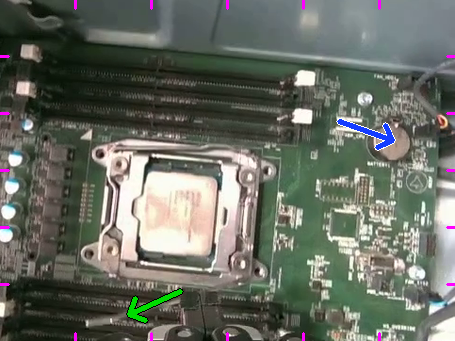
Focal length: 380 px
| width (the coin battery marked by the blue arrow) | 0.02 m |
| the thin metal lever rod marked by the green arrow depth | 0.19 m |
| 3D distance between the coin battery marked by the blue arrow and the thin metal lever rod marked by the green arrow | 0.17 m |
